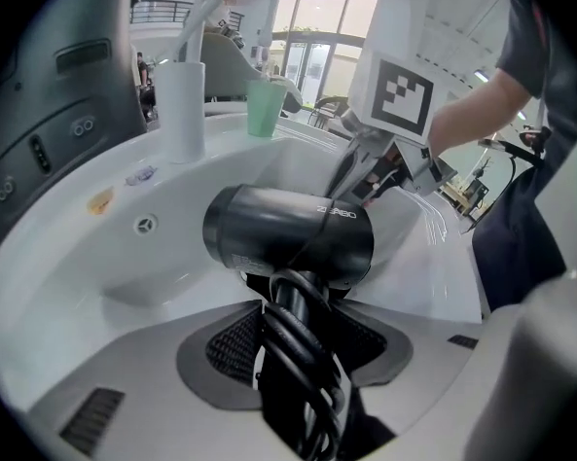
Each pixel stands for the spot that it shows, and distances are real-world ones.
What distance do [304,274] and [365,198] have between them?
12.1 cm

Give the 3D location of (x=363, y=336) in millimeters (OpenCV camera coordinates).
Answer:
(42, 61, 68)

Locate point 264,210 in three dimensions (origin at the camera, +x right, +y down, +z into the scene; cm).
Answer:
(-1.7, -1.4, 10.4)

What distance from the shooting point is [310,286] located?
0.10 m

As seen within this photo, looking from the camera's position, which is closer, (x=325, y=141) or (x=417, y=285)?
(x=417, y=285)

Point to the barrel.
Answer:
[288,237]

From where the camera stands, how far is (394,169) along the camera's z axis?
130 mm

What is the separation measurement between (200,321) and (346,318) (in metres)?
0.09

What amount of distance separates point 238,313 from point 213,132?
0.27 meters

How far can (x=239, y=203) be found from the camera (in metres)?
0.10

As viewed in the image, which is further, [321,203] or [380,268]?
[380,268]

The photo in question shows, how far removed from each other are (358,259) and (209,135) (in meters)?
0.27

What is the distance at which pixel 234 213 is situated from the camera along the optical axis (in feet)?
0.34

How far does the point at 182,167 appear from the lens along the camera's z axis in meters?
0.14

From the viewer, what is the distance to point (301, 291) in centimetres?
9.9

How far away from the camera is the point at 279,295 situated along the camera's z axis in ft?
0.34

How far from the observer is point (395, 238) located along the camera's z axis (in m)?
0.24

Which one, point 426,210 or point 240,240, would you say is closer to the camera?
point 240,240
